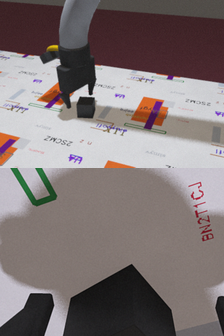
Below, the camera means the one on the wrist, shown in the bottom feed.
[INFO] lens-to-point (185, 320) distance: 0.170m
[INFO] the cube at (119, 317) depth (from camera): 0.123m
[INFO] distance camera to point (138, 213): 0.131m
